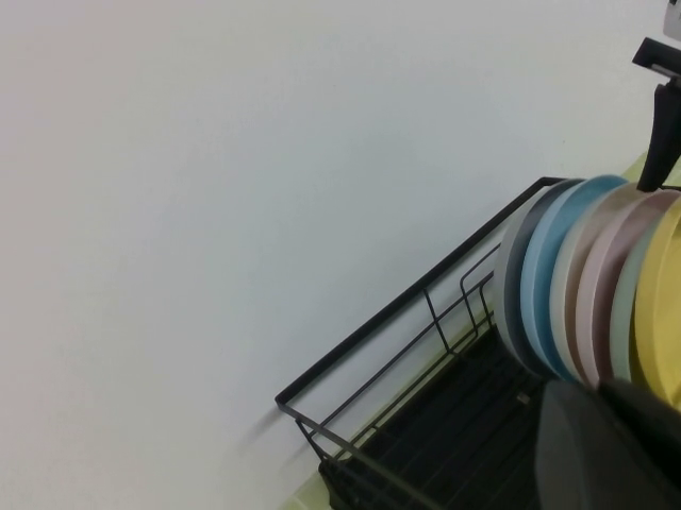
[request] What's the depth of the spot at 647,304 in this frame? [centimetres]
[reply] 45.0 centimetres
[request] What's the depth of the spot at 592,122 in this frame? [centimetres]
[reply] 79.8 centimetres
[request] What's the depth of the spot at 115,341 in this frame? [centimetres]
[reply] 46.4 centimetres
[request] What's the depth of the spot at 444,322 in this frame? [centimetres]
[reply] 70.9 centimetres
[request] What's the depth of the spot at 331,222 in this frame? [centimetres]
[reply] 56.6 centimetres
